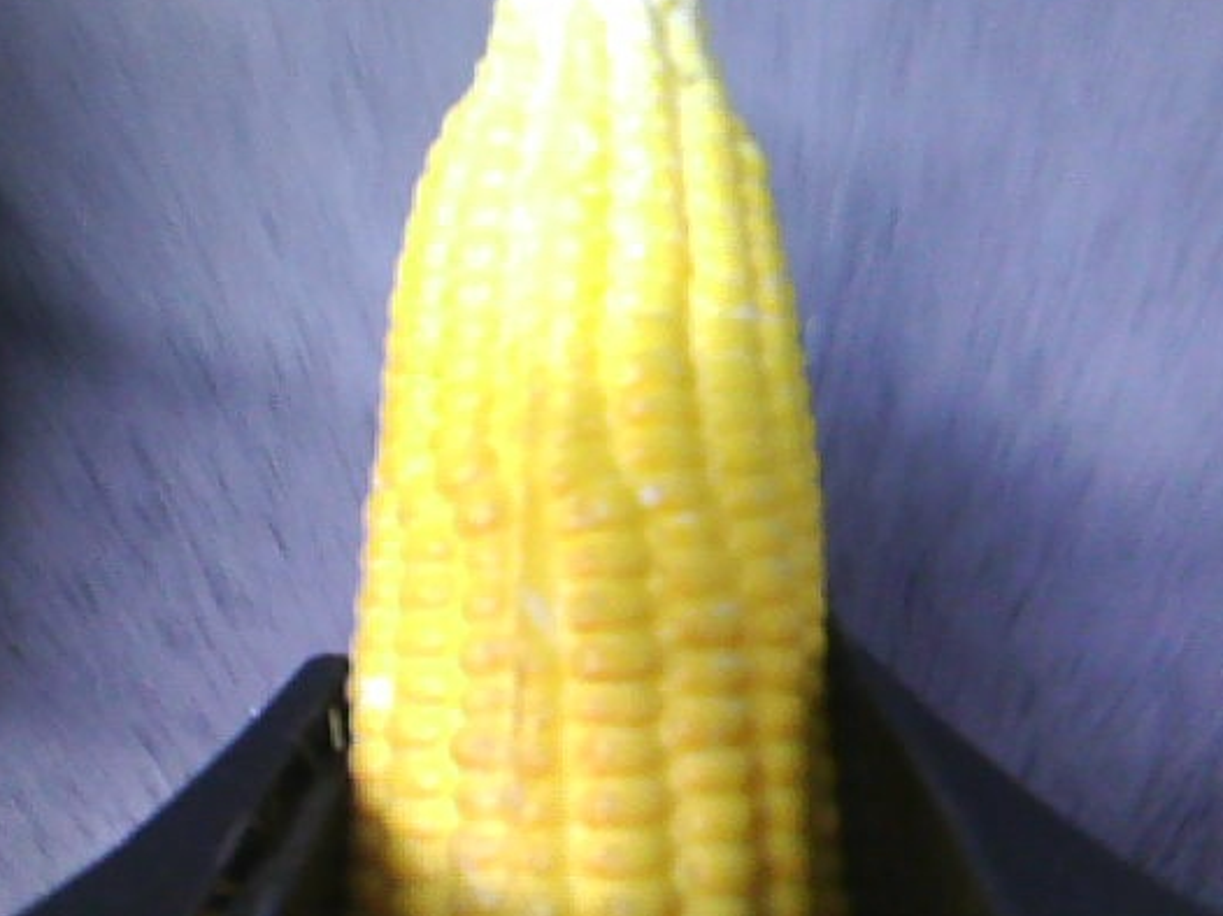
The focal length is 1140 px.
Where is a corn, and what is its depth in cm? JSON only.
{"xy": [594, 775], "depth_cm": 8.2}
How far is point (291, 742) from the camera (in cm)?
9.0
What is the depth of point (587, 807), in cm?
8.1
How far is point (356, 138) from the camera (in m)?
0.251
